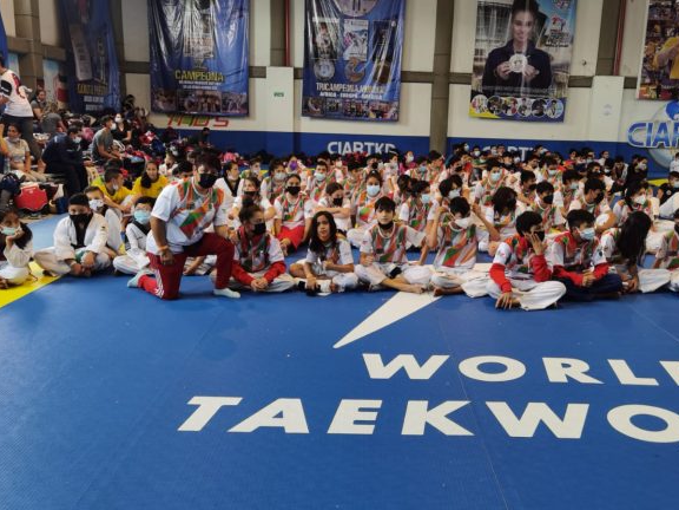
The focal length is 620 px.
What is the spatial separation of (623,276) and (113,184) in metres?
6.00

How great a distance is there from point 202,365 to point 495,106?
14999mm

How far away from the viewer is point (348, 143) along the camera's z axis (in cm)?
1773

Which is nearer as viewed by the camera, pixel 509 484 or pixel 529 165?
pixel 509 484

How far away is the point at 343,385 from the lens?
3707 mm

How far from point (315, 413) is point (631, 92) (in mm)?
16838

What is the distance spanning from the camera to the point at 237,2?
16.7 meters

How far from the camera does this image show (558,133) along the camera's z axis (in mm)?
17393

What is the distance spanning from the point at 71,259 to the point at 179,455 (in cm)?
380

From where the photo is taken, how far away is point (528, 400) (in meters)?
3.51

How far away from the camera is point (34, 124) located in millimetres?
11466

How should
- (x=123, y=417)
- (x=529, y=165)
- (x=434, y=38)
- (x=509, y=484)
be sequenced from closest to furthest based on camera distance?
1. (x=509, y=484)
2. (x=123, y=417)
3. (x=529, y=165)
4. (x=434, y=38)

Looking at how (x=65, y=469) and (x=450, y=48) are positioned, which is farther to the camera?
(x=450, y=48)

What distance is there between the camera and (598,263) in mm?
5419

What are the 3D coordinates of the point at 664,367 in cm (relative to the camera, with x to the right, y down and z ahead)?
(215, 75, 400)

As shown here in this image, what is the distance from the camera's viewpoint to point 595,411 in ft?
11.1

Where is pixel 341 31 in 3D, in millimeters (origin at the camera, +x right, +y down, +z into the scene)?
(55, -6001, 16661)

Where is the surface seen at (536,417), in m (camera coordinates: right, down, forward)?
(1.07, 0.88, 3.31)

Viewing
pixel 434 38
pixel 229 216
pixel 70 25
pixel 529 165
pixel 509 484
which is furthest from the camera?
pixel 434 38

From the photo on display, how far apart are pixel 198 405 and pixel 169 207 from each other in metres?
2.25

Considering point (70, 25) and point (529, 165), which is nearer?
point (529, 165)

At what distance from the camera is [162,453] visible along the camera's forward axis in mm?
2947

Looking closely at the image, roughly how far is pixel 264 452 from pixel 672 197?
30.9 feet
